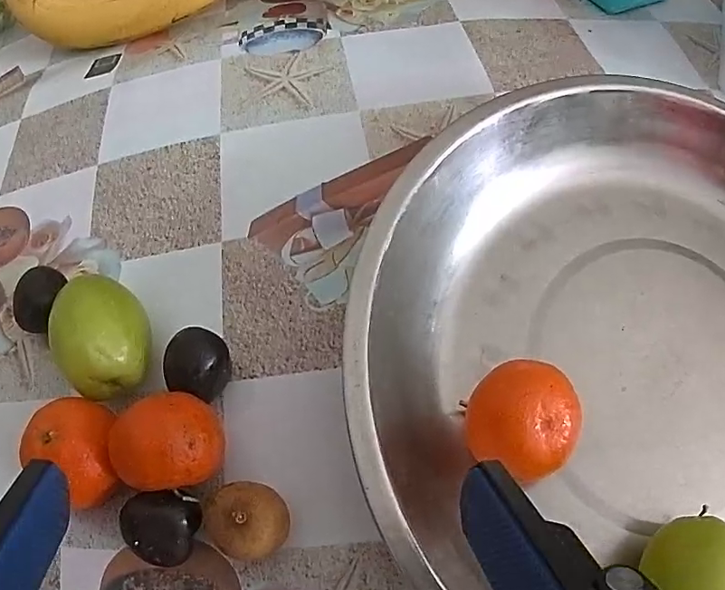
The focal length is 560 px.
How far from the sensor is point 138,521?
15.8 centimetres

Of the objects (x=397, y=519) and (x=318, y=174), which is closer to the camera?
(x=397, y=519)

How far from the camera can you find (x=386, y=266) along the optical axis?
180mm

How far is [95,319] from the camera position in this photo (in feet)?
0.58

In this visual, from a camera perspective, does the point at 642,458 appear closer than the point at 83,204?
Yes

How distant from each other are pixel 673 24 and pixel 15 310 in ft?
1.31

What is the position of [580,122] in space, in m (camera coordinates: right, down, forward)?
(0.094, -0.072, 0.215)

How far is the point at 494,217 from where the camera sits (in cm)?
21.5

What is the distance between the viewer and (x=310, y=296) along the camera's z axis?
212 mm

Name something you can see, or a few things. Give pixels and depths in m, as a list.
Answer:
- brown fruit (248, 517): 0.153 m
- green mango (97, 335): 0.175 m

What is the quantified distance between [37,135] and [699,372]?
355mm

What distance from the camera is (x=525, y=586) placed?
0.08m

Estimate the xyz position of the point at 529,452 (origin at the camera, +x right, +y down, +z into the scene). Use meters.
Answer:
(0.050, 0.045, 0.153)

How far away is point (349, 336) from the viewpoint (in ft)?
0.55

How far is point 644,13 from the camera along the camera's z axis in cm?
28.5

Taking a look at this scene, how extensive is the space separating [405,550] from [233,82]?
24.0cm

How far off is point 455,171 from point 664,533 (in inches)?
5.60
